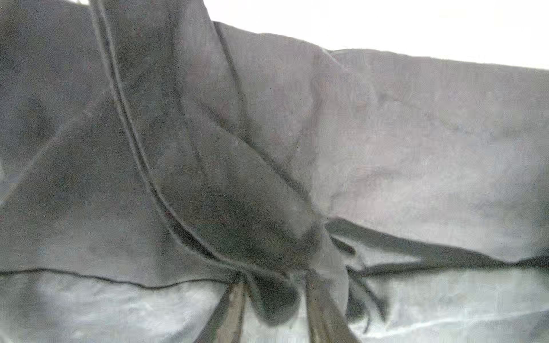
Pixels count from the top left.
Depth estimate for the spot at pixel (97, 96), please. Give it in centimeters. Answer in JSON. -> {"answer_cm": 10.9}
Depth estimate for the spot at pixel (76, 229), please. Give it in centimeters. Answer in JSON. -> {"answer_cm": 10.9}
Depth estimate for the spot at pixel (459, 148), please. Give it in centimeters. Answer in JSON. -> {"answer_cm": 14.5}
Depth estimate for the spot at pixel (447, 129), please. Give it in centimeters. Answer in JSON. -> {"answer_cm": 14.5}
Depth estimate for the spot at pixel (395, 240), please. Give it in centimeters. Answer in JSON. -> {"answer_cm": 14.1}
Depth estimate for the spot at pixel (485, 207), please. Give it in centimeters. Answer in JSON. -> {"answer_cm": 14.8}
